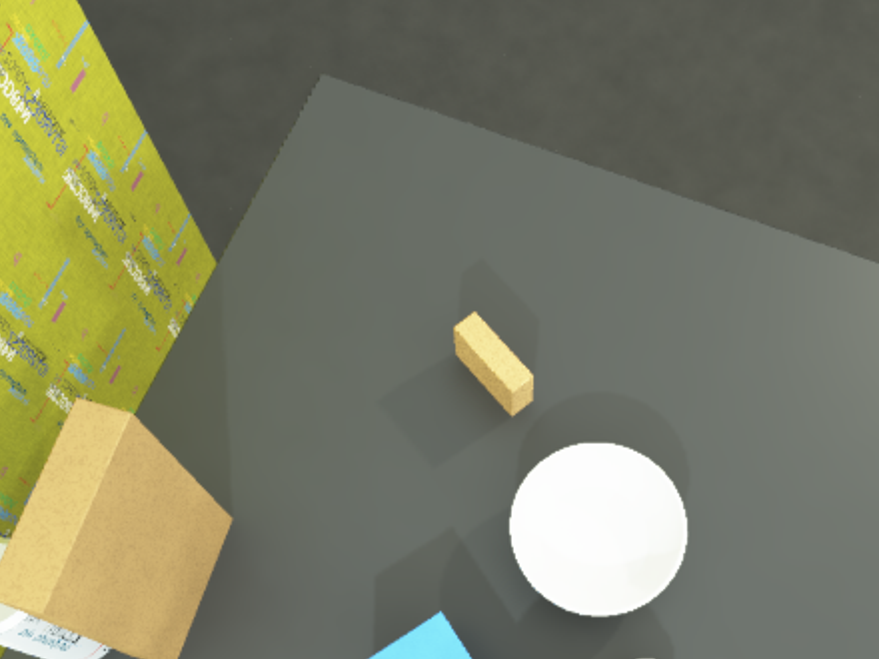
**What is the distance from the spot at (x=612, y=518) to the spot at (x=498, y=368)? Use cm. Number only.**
12.6

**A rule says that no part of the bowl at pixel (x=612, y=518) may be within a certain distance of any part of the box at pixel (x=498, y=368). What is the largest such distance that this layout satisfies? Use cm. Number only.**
4.9

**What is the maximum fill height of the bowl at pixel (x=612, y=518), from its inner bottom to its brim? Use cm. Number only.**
3.2

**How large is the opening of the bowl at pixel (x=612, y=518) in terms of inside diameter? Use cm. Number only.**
10.8

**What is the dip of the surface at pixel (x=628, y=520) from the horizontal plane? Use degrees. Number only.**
0

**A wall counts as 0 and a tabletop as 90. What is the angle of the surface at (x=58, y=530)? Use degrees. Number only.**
90

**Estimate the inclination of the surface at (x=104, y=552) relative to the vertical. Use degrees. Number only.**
0

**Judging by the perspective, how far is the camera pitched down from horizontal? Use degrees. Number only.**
65

